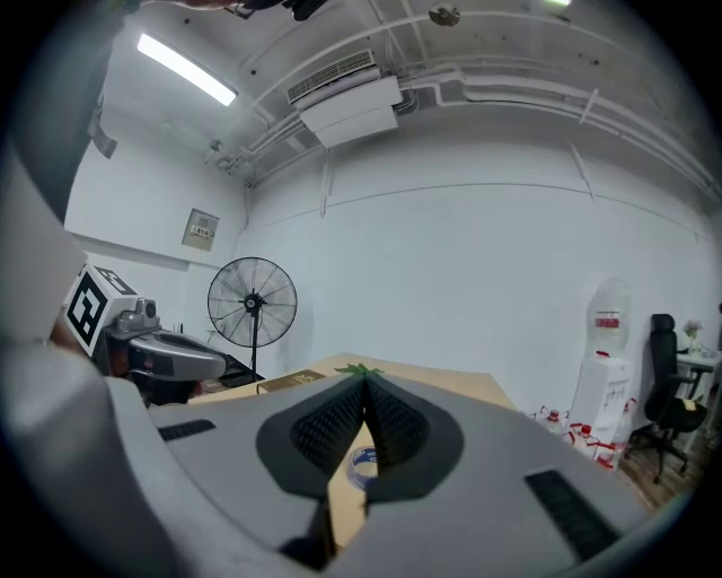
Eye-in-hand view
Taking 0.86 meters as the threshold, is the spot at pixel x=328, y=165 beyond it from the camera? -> yes
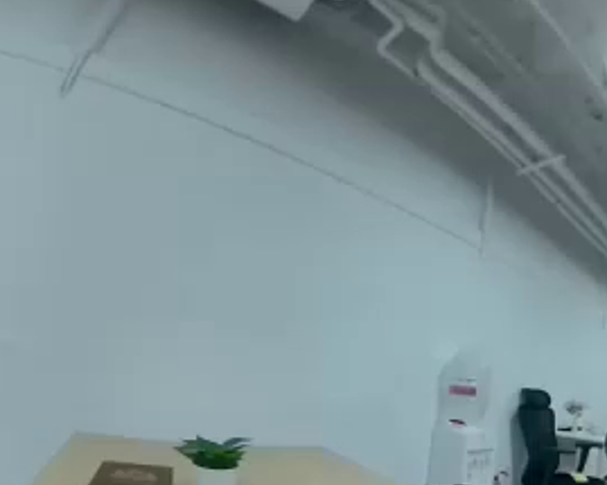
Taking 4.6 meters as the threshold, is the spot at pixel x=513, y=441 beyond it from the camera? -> no
